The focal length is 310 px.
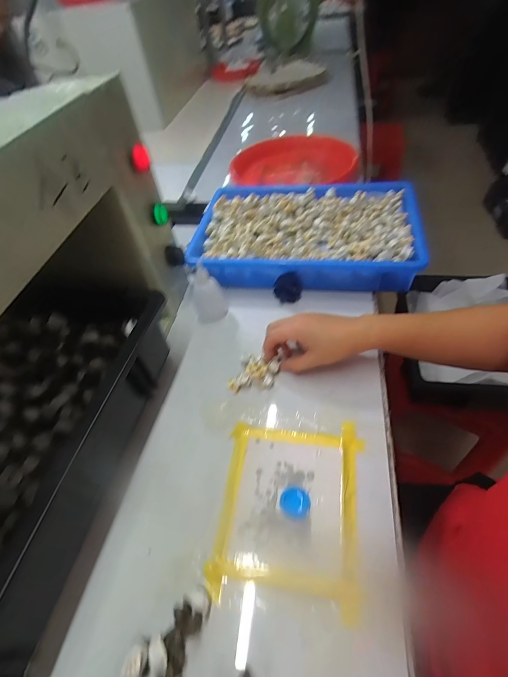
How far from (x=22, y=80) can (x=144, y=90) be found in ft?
2.29

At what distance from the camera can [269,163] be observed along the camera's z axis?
88.7 cm

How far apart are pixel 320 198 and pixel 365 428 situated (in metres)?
0.46

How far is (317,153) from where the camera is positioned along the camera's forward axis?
2.779 ft

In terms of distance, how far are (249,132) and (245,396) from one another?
151.9 centimetres

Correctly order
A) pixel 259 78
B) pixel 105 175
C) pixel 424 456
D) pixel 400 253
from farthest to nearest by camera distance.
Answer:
pixel 259 78 → pixel 424 456 → pixel 400 253 → pixel 105 175

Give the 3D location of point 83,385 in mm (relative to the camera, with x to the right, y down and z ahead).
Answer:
(-200, 57, 372)

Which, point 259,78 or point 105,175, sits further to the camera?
point 259,78

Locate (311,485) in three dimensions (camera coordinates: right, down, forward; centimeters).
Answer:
(6.1, 15.5, 31.6)

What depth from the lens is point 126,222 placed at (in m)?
0.39

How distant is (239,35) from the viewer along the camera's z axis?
6.659ft

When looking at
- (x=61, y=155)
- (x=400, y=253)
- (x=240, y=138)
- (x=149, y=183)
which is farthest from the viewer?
(x=240, y=138)

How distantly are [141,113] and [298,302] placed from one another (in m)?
0.98

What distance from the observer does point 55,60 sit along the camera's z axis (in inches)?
37.09

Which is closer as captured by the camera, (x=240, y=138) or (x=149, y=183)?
(x=149, y=183)

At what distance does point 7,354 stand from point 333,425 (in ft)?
1.35

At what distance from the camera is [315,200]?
0.62 metres

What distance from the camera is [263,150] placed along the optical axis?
857 millimetres

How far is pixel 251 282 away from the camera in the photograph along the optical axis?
51.9cm

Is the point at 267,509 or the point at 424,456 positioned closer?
the point at 267,509

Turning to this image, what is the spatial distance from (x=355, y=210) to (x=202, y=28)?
1639 millimetres

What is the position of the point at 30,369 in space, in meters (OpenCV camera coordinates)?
(-0.272, 0.040, 0.388)

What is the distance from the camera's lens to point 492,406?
0.56 metres
